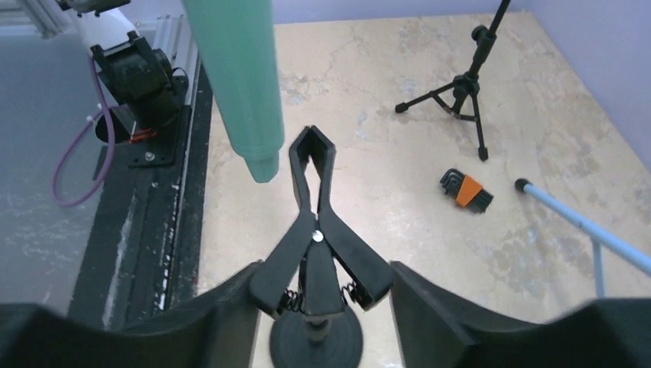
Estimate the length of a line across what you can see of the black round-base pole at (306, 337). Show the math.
Physical span ≈ 10.7 cm
Edge pixels: (270, 337), (362, 337)
Apparent span = 362 - 270 = 92 px
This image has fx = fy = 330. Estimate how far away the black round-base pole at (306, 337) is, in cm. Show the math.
Distance from the camera = focal length * physical span / apparent span = 330 * 10.7 / 92 = 38.4 cm
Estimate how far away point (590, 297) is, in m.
0.424
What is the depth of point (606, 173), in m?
0.527
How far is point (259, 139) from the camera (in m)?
0.177
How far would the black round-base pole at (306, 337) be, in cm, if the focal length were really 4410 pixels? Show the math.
Distance from the camera = focal length * physical span / apparent span = 4410 * 10.7 / 92 = 512.9 cm
